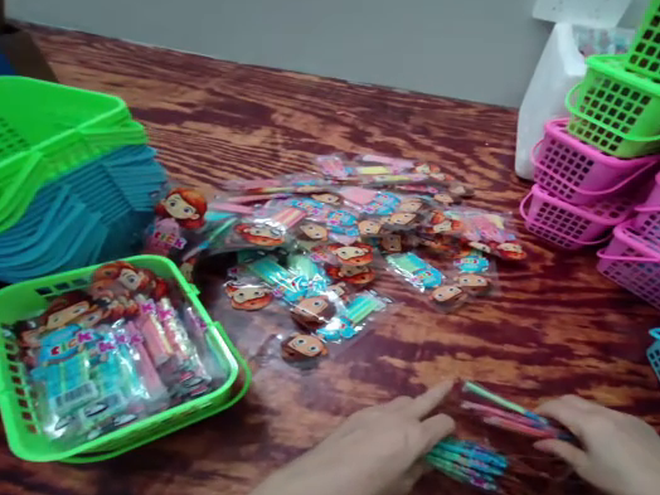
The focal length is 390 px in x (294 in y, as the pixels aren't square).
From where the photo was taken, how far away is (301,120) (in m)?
0.898

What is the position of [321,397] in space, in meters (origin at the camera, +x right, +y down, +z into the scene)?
(-0.007, 0.200, 0.383)

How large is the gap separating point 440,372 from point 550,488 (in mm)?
170

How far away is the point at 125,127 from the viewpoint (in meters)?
0.445

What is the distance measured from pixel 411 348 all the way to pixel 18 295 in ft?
1.196

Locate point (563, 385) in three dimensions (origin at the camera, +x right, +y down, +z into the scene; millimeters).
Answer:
(261, 205, 376)

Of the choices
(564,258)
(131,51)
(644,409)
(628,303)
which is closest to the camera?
(644,409)

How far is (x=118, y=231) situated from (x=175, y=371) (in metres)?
0.239

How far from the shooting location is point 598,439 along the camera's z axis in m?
0.241

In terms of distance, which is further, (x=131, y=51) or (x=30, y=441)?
(x=131, y=51)

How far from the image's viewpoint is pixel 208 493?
31.8 cm

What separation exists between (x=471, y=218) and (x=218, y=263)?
1.232 ft

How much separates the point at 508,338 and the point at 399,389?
15.9 cm

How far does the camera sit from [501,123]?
0.951 m

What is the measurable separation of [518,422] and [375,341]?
0.603 ft

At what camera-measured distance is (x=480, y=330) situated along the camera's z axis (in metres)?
0.442

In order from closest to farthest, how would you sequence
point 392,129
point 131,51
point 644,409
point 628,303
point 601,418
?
1. point 601,418
2. point 644,409
3. point 628,303
4. point 392,129
5. point 131,51

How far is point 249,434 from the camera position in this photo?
1.179ft

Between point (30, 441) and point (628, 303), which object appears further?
point (628, 303)

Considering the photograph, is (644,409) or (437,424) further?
(644,409)

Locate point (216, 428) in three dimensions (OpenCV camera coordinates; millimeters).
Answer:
(-101, 222, 365)

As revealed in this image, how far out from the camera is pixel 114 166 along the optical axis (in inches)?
17.63

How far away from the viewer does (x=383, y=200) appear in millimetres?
599
